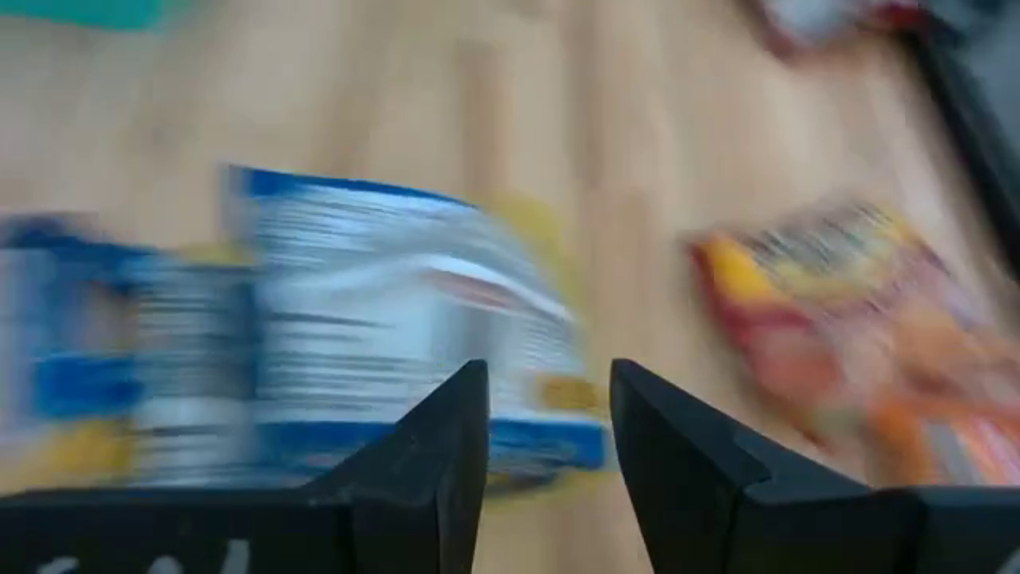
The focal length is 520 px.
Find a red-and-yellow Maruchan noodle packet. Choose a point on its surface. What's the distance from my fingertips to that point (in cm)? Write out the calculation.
Where the fingertips would meet: pixel (555, 379), depth ≈ 10.9 cm
Red-and-yellow Maruchan noodle packet: pixel (831, 284), depth ≈ 27.4 cm
Ahead = object depth - fingertip depth = 27.4 - 10.9 = 16.5 cm
Right of the fingertips ≈ 16.4 cm
Down from the fingertips ≈ -2.2 cm
Total distance = sqrt(ahead^2 + right^2 + down^2) = sqrt(16.5^2 + 16.4^2 + (-2.2)^2) = 23.4 cm
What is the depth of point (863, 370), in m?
0.247
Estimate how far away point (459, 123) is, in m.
0.342
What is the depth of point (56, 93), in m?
0.344
